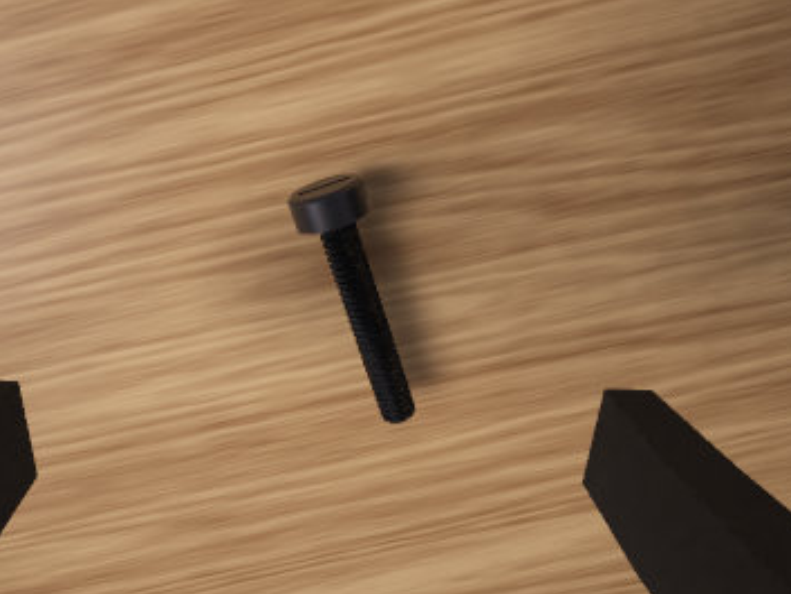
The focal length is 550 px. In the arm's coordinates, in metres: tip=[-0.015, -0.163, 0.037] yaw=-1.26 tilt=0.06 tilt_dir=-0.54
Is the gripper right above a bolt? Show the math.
Bolt: pixel (355, 283)
Going straight down, the gripper lands at: (306, 313)
Gap right in the picture ≈ 0.012 m
Gap up in the picture ≈ 0.014 m
Picture right, in the arm's axes = (cos(yaw), sin(yaw)) = (cos(-1.26), sin(-1.26)) = (0.306, -0.952)
Picture up, in the arm's axes = (-sin(yaw), cos(yaw)) = (0.952, 0.306)
Move = gap right × picture right + gap up × picture up = 0.012 × (0.306, -0.952) + 0.014 × (0.952, 0.306) = (0.017, -0.007) m
Goal = tip + move = (-0.015, -0.163) + (0.017, -0.007) = (0.002, -0.170) m
Length of the move = √(0.017² + (-0.007)²) = 0.018 m
Lined up (within 0.02 m)? 0.018 < 0.02, so yes
